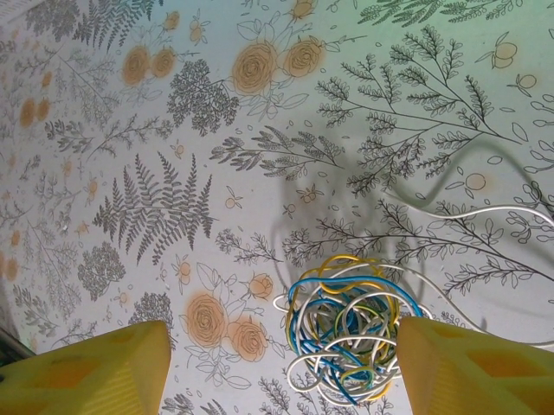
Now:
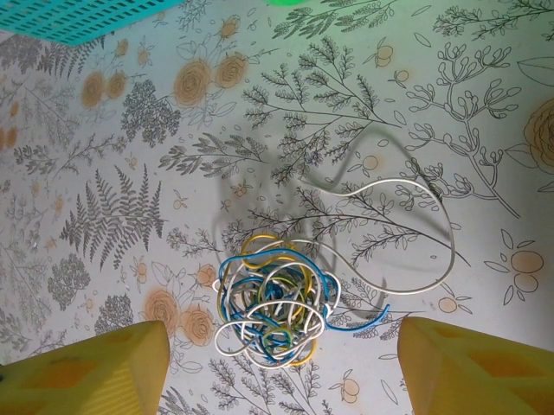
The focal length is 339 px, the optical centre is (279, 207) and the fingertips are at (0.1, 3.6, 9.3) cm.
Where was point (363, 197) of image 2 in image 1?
[464, 221]
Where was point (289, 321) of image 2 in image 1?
[372, 358]
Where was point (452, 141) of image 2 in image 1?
out of view
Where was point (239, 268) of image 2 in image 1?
[315, 291]
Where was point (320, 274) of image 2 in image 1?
[416, 309]
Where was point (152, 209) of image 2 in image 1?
[200, 205]
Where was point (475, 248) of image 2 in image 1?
out of view
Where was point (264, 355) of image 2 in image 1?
[339, 393]
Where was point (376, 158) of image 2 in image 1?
[483, 177]
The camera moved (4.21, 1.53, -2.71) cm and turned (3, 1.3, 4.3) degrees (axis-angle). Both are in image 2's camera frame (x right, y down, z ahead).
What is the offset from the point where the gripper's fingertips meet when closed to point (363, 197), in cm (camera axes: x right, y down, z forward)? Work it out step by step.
Match in image 1: (464, 221)
Lens distortion: small
Corrected for the turn = (464, 221) rotated by (-3, -1.3, -4.3) degrees = (456, 225)
Shift in x = 456 - 363 = 93 px
Pixels from centre = 456 - 279 = 177 px
Depth = (focal length * move right - pixels from centre * move ahead) / shift = (339 * 4.21 - 177 * (-2.71)) / 93 = (1427.19 - (-479.67)) / 93 = 1906.86 / 93 = 20.5 cm
Right of the camera = (x - centre x) * depth / focal length = (363 - 279) * 20.5 / 339 = 5.1 cm
Down from the camera = (y - centre y) * depth / focal length = (197 - 207) * 20.5 / 339 = -0.6 cm
From the fingertips = (right, down, depth) - fingertips = (5.1, -0.6, 20.5) - (0.1, 3.6, 9.3) = (5.0, -4.2, 11.2) cm
Is that point where the fingertips would close? no
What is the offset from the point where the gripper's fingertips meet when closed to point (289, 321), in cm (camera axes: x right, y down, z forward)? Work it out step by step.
Match in image 1: (372, 358)
Lens distortion: small
Corrected for the turn = (372, 358) rotated by (-3, -1.3, -4.3) degrees = (378, 371)
Shift in x = 378 - 289 = 89 px
Pixels from centre = 378 - 279 = 99 px
Depth = (focal length * move right - pixels from centre * move ahead) / shift = (339 * 4.21 - 99 * (-2.71)) / 89 = (1427.19 - (-268.29)) / 89 = 1695.48 / 89 = 19.1 cm
Right of the camera = (x - centre x) * depth / focal length = (289 - 279) * 19.1 / 339 = 0.6 cm
Down from the camera = (y - centre y) * depth / focal length = (321 - 207) * 19.1 / 339 = 6.4 cm
From the fingertips = (right, down, depth) - fingertips = (0.6, 6.4, 19.1) - (0.1, 3.6, 9.3) = (0.5, 2.8, 9.8) cm
Is that point where the fingertips would close? no
